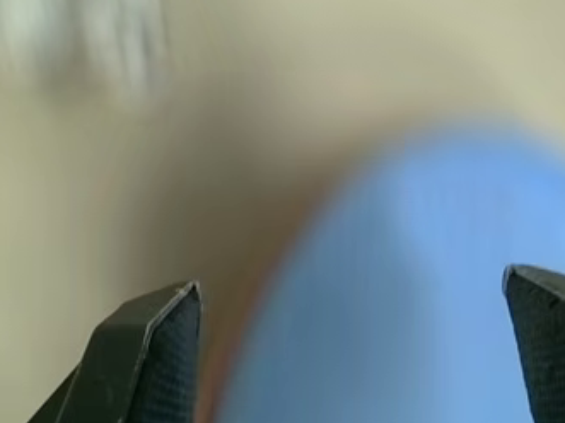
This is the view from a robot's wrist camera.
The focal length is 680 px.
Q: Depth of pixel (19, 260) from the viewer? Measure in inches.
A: around 5.4 in
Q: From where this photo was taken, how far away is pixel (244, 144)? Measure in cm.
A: around 17.6 cm
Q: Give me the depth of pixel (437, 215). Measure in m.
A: around 0.188 m
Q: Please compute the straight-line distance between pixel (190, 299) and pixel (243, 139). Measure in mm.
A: around 87 mm
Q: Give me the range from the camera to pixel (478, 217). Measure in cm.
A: around 19.7 cm
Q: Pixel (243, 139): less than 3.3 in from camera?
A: no
